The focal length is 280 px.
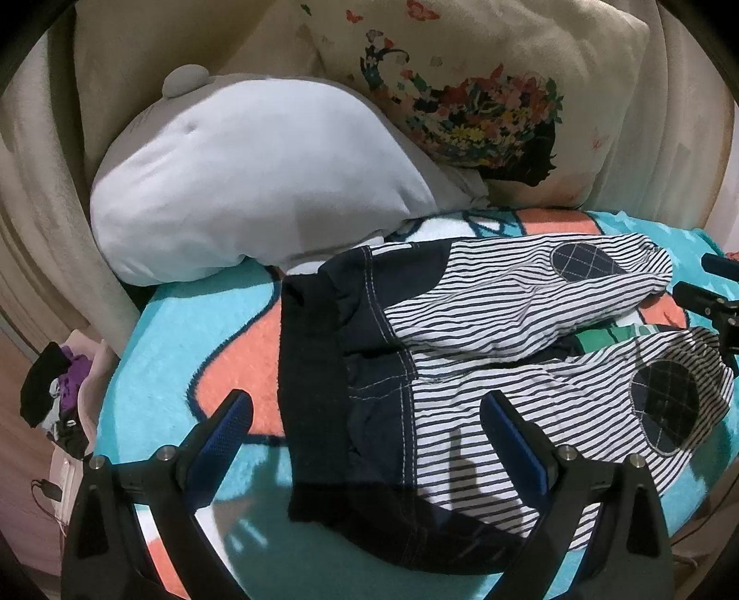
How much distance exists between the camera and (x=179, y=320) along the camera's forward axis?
0.765 feet

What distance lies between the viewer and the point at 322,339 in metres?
0.19

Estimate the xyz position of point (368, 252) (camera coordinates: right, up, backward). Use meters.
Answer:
(0.002, 0.047, -0.229)

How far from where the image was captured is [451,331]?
0.584ft

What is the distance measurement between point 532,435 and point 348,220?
0.698 ft

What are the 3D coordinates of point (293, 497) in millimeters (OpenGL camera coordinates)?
(-42, -108, -133)

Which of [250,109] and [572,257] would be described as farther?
[572,257]

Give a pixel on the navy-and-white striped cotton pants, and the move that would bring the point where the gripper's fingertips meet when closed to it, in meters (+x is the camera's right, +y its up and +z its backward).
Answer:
(485, 351), offset (0.077, 0.008, -0.040)

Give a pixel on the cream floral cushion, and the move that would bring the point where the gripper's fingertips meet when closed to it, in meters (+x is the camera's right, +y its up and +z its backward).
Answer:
(485, 93), offset (0.101, 0.217, -0.041)

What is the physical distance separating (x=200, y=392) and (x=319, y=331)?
10.3 cm

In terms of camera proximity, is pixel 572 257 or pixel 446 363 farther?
pixel 572 257

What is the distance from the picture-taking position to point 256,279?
264mm

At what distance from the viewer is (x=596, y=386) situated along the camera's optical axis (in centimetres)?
15.1

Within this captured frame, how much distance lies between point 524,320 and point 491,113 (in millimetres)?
181

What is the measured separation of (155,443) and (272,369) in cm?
11.4

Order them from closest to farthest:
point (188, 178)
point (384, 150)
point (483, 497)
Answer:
point (483, 497) → point (188, 178) → point (384, 150)

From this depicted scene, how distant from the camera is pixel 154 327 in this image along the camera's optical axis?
0.23m

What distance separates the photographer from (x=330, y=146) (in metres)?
0.19

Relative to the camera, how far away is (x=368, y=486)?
0.13 meters
